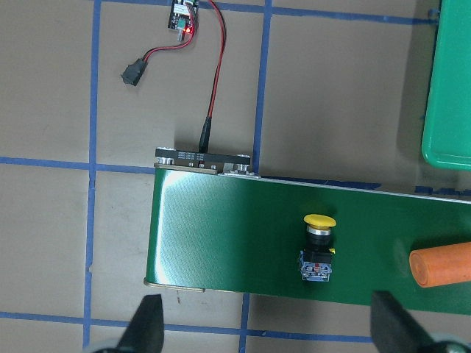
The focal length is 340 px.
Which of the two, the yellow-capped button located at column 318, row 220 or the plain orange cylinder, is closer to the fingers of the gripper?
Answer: the yellow-capped button
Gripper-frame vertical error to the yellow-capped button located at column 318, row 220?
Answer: down by 2.6 cm
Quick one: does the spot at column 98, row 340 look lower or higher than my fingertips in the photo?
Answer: lower
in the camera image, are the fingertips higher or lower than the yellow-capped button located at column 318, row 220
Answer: lower
